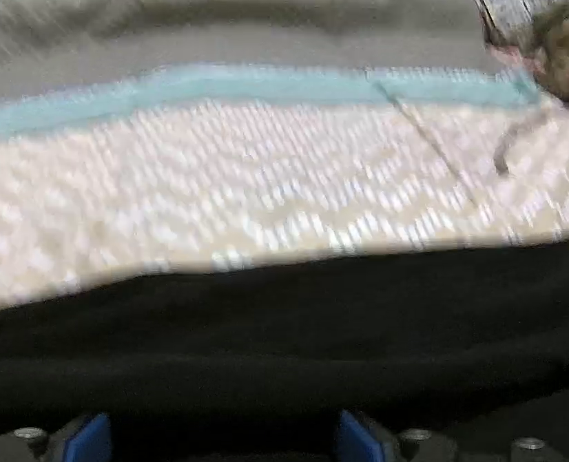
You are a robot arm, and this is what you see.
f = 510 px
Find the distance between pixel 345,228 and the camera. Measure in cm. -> I'd estimate 31 cm.
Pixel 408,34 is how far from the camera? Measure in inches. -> 26 in or so.
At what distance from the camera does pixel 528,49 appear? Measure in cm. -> Maybe 57 cm.
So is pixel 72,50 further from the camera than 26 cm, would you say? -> yes
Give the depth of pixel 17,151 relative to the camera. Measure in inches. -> It's 16 in away.
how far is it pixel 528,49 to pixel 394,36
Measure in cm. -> Looks like 18 cm.
